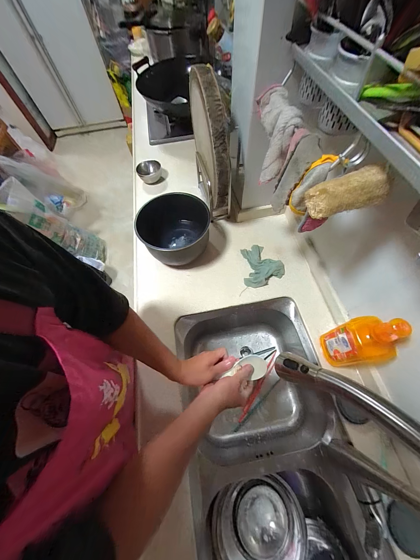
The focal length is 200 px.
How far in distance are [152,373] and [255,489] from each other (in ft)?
1.344

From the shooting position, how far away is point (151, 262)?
69.9 centimetres

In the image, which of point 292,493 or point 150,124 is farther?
point 150,124

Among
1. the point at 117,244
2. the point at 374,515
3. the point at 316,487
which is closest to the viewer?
the point at 374,515

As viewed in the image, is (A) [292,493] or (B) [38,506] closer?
(B) [38,506]

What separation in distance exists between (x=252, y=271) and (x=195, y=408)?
0.442 m

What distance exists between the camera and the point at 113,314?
1.277 ft

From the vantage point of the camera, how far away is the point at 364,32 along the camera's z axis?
0.258 metres

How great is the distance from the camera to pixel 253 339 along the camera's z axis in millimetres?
817

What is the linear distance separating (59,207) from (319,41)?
186.0 centimetres

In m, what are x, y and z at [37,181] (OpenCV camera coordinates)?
(-1.226, -0.699, 1.447)

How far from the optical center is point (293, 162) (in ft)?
1.267

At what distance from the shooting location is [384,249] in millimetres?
472

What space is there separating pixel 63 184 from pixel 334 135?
6.379ft

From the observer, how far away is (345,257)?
578 mm

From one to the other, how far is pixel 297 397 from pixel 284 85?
2.927ft

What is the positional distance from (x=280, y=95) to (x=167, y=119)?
41.34 inches

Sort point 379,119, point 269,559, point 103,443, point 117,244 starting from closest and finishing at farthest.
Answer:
point 379,119 < point 103,443 < point 269,559 < point 117,244

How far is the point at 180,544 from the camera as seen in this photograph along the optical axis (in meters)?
0.423

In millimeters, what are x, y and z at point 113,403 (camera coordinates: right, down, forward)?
(-151, 194, 320)

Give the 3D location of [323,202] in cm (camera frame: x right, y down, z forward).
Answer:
(16.4, -11.1, 29.4)

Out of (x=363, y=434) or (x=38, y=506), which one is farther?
(x=363, y=434)

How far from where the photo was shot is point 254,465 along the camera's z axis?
510 millimetres
